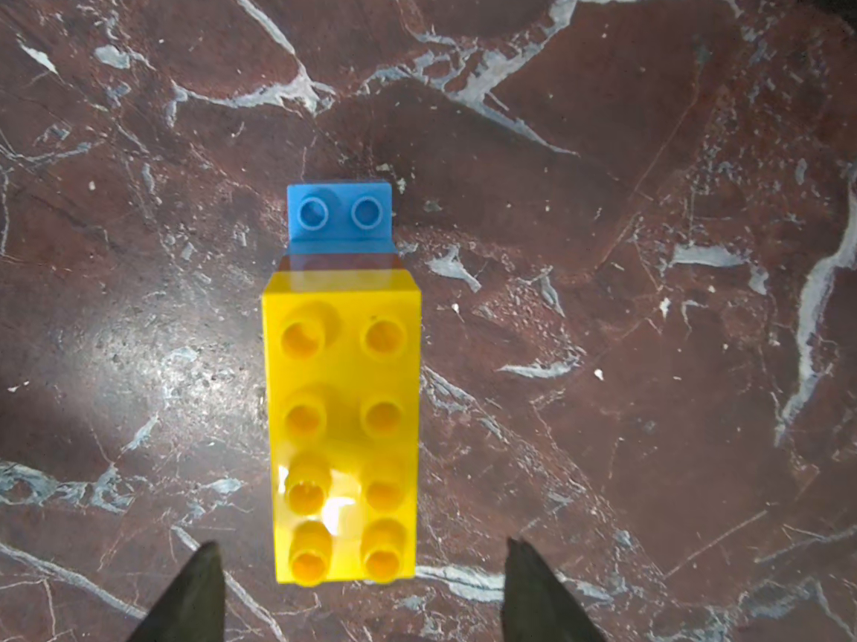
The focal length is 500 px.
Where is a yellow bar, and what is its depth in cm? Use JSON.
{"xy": [346, 432], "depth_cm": 10.3}
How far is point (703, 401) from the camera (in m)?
0.239
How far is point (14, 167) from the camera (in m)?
0.201
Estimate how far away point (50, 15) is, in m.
0.189
